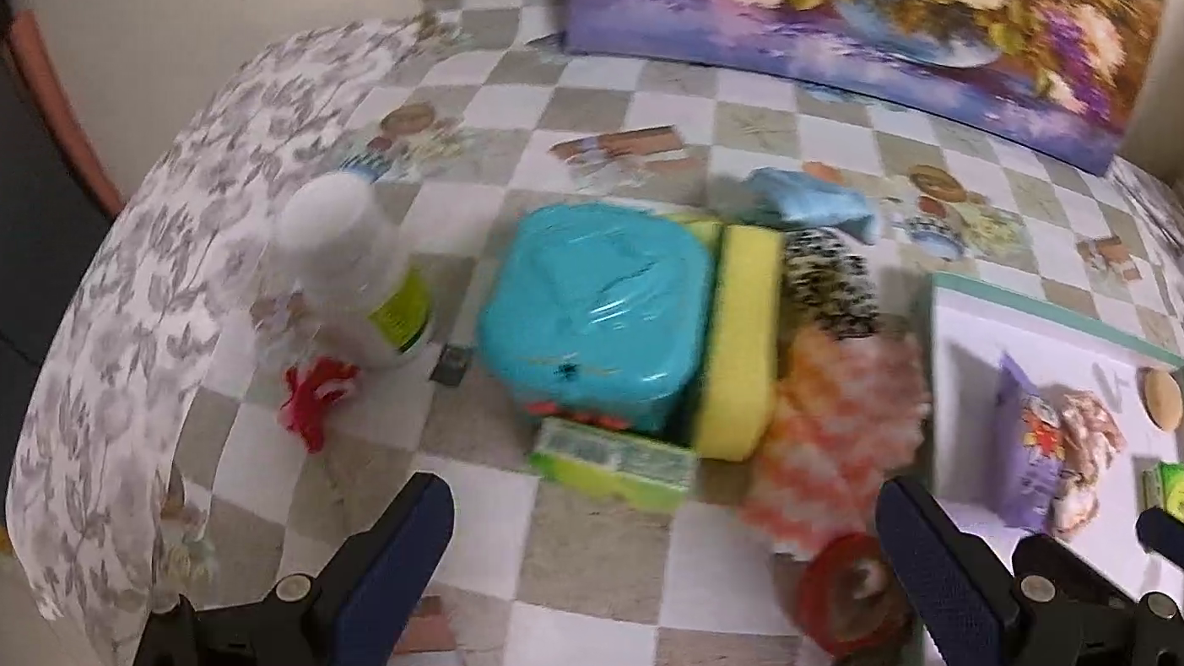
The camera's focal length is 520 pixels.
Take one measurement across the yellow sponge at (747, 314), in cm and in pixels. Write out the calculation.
Physical span ~ 10.1 cm
Opposite edges: (726, 460), (761, 228)
Span in the image = sqrt((761 - 726)**2 + (460 - 228)**2) = 235 px
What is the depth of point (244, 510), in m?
0.208
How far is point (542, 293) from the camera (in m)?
0.186
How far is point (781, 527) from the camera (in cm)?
18.9
